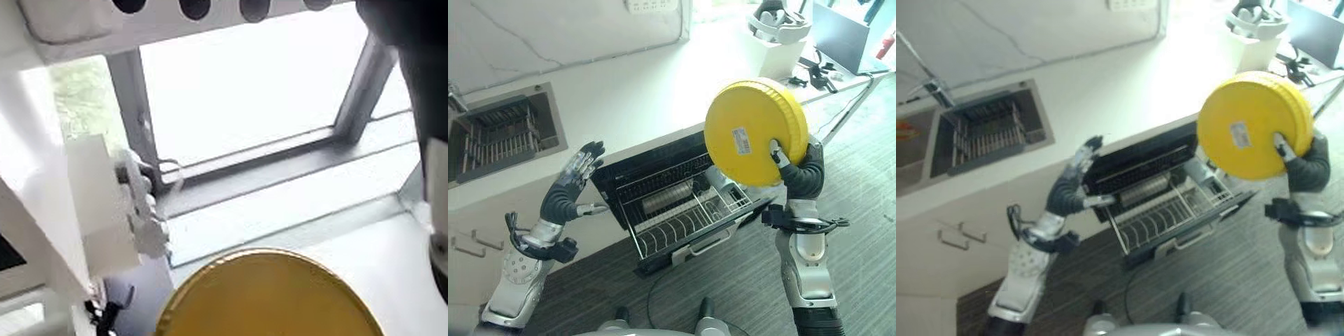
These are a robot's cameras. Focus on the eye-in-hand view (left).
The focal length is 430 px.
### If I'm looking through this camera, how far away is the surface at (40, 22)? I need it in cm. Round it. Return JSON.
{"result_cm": 86}

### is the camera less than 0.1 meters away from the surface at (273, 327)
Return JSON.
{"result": false}

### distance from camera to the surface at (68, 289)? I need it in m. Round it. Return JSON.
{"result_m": 0.62}

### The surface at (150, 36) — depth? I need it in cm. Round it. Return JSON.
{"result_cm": 96}

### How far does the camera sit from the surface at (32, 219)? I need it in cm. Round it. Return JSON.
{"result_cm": 46}

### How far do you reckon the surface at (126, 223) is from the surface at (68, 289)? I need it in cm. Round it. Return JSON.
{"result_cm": 28}

